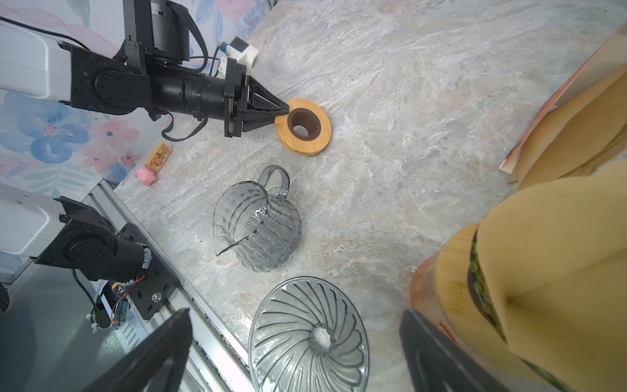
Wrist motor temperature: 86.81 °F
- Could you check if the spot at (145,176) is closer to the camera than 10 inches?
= no
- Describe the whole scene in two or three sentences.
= A camera looks down on a stone-patterned tabletop holding a clear ribbed glass cup, a clear glass dish with a swirled pattern, a roll of tape and some tan paper items. Robot arms with black grippers reach in from the left, and the dark fingers of another gripper show at the bottom edge. Behind the table is a surface with a pastel floral pattern.
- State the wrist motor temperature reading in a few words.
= 86.81 °F
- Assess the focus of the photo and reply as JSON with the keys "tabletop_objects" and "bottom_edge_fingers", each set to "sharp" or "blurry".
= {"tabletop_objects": "sharp", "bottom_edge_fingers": "blurry"}
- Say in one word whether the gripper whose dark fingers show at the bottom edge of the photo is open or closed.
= Open
